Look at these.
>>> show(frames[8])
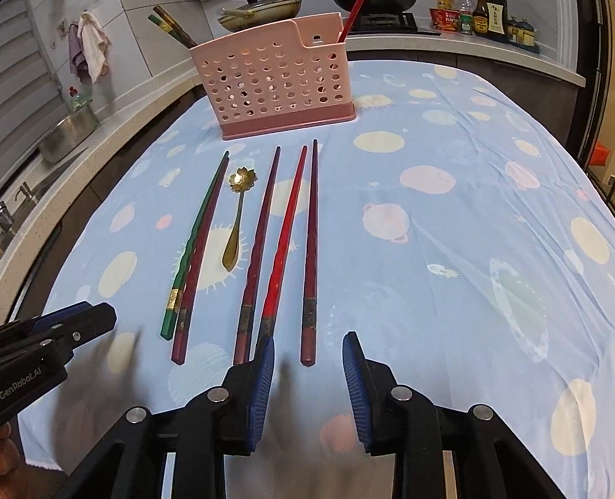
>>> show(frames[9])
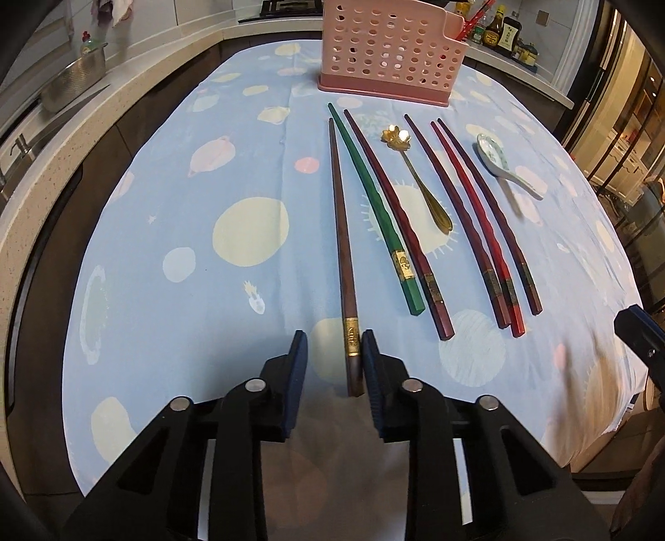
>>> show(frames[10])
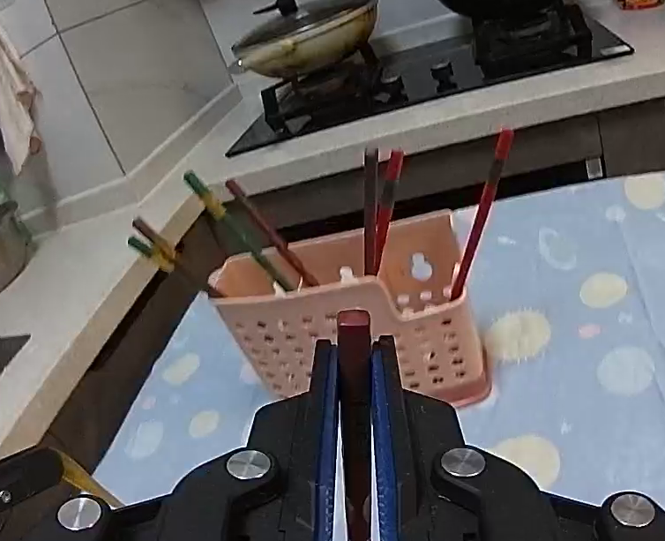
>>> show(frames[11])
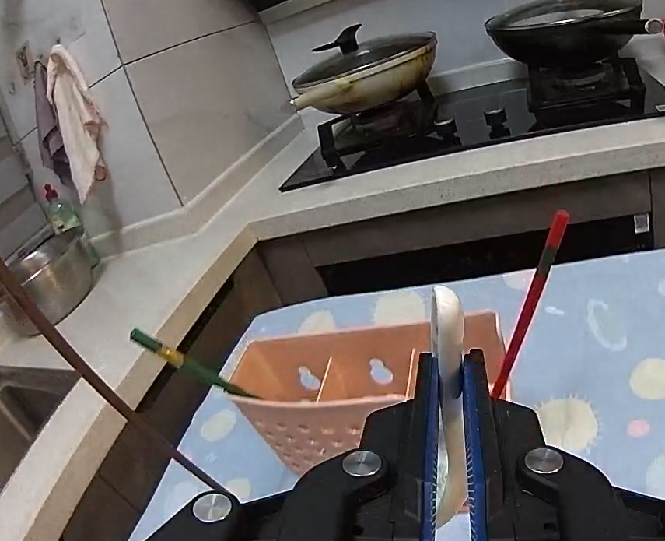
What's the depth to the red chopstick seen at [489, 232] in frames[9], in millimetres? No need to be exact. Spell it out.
one hundred sixty-seven millimetres
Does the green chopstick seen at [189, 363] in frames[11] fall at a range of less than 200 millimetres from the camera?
no
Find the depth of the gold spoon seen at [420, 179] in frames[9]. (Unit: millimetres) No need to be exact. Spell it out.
one hundred ninety-one millimetres
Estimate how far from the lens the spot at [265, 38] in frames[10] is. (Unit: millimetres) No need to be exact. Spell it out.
nine hundred seventy millimetres
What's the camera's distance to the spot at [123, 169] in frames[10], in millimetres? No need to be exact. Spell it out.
nine hundred sixty-three millimetres
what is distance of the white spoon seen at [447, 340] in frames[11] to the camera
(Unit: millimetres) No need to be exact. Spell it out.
one hundred nine millimetres
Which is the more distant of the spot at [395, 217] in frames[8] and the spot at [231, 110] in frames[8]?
the spot at [231, 110] in frames[8]
